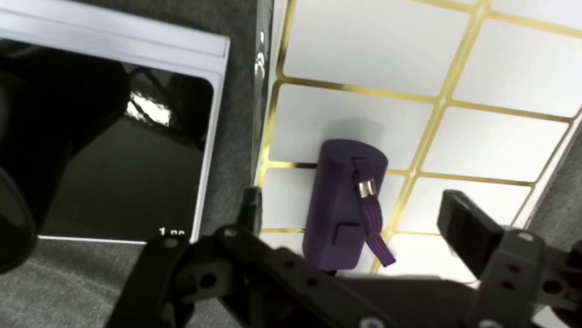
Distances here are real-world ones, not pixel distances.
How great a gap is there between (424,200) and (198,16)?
18.8 centimetres

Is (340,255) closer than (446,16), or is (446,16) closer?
(446,16)

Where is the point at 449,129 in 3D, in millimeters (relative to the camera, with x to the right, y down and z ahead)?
(102, -24, 214)

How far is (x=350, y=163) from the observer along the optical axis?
182 millimetres

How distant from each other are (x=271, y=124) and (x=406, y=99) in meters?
0.08

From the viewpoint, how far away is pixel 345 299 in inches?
2.99

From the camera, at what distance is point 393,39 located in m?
0.18

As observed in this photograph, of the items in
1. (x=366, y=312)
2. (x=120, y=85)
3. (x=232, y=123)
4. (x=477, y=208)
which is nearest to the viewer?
(x=366, y=312)

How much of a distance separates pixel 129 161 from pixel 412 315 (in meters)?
0.16

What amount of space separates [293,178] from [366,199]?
0.05 meters

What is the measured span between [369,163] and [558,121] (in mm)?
147

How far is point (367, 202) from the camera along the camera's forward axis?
0.19m

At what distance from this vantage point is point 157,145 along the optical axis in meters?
0.18

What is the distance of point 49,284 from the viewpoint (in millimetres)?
215

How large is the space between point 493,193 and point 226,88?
20.8cm

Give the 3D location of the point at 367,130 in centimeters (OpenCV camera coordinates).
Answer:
(4.7, -2.2, 20.3)

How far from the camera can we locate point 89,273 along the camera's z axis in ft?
0.71

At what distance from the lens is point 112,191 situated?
18.6 centimetres

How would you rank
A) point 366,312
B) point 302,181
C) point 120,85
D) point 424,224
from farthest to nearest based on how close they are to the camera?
point 424,224 > point 302,181 > point 120,85 > point 366,312

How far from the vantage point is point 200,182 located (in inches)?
7.69

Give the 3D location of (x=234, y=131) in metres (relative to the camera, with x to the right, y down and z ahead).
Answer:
(-0.032, -0.020, 0.188)

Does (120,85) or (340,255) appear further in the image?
(340,255)
